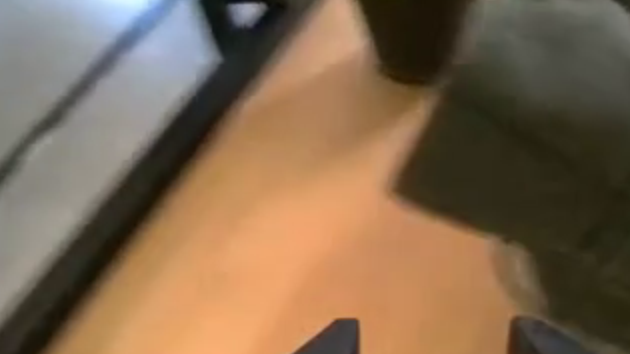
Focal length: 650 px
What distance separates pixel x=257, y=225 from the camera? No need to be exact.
14 inches.
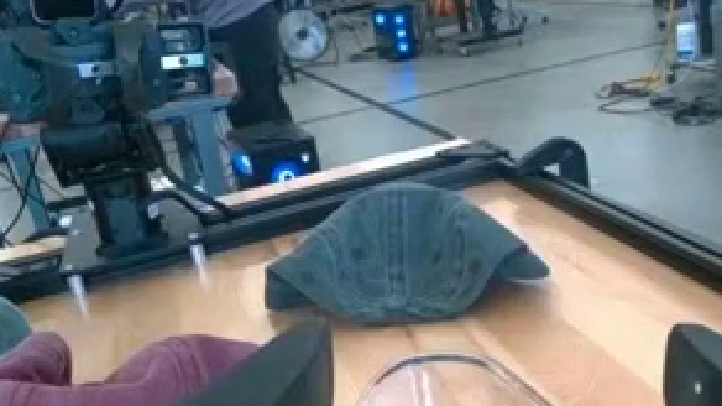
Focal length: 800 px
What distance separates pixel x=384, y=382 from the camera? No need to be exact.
19 inches.
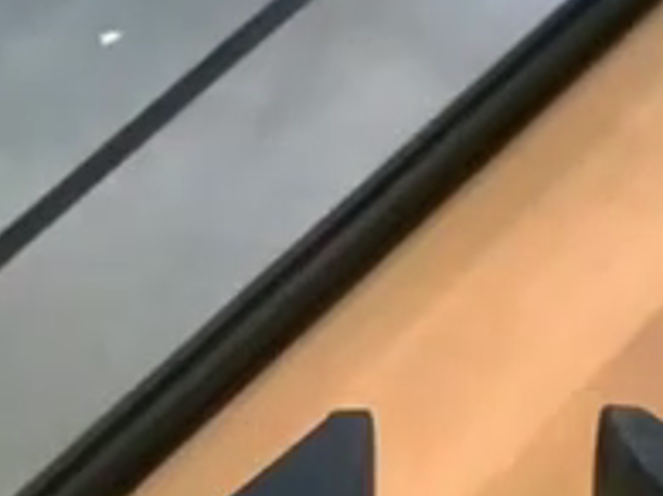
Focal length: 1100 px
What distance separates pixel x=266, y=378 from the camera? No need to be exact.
16 inches.
